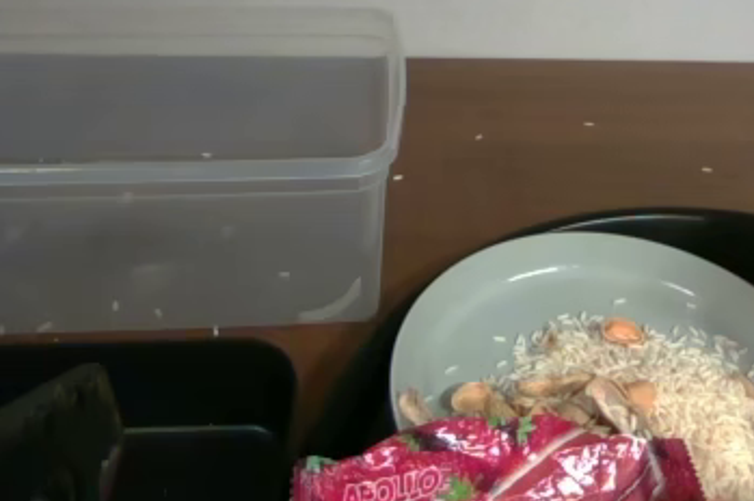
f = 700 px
How should the jaws travel relative to themselves to get to the red wrapper at <528, 476>, in cm? Round it.
right 2, down 13, forward 10
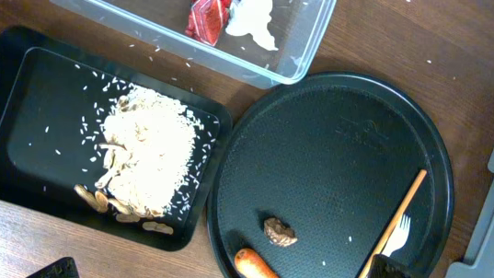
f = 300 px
How should the jaws travel relative to themselves to get to the white tissue at <250, 17>, in cm? Round it.
right 3, up 8, forward 36
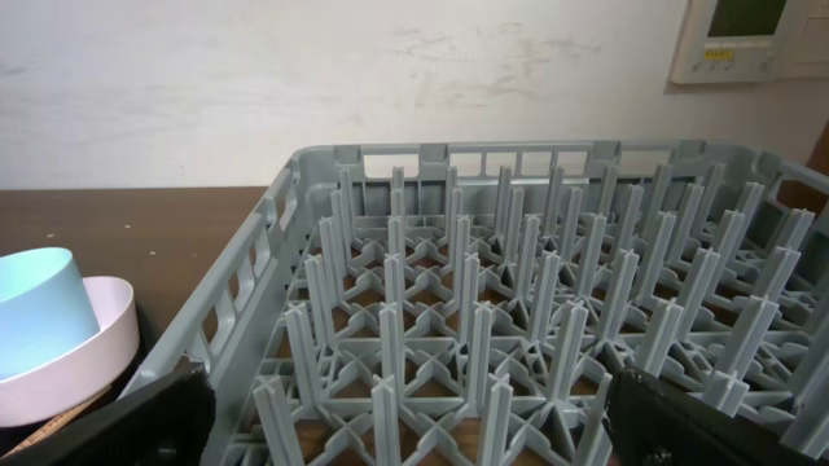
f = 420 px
How should the jaws travel relative to themselves to get to the white bowl at <49, 388>, in cm? Round it.
left 22, down 12, forward 12
